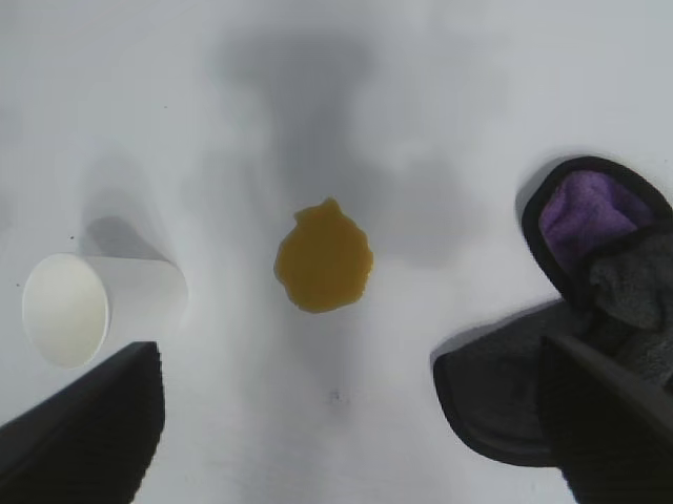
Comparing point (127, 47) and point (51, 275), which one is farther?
point (127, 47)

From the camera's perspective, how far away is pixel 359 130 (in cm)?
32.5

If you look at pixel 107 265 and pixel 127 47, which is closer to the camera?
pixel 107 265

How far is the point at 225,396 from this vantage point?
354 mm

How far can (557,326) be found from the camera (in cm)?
26.5

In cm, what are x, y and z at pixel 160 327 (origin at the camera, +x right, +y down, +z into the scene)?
(-11.7, 5.7, 35.3)

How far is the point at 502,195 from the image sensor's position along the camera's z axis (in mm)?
292

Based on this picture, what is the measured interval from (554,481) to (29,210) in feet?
1.344

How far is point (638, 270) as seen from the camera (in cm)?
22.2

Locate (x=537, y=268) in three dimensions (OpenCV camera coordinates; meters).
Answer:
(0.103, 0.015, 0.283)

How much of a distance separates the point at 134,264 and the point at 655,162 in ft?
0.979

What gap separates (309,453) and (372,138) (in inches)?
7.67

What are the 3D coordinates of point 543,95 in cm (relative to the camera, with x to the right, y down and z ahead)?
(10.7, -7.7, 28.7)

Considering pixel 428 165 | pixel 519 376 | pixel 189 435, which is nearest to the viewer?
pixel 519 376

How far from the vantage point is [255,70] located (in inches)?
13.95

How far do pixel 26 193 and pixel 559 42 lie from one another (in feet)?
1.295

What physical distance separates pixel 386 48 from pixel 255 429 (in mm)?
249

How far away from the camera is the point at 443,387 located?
0.291 metres

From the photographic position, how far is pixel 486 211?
29.5 cm

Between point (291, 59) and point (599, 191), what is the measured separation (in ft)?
0.653

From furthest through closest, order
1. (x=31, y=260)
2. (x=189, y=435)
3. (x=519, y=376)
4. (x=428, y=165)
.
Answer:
(x=31, y=260) > (x=189, y=435) > (x=428, y=165) > (x=519, y=376)

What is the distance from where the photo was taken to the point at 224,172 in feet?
1.183

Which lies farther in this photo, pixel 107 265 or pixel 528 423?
pixel 107 265
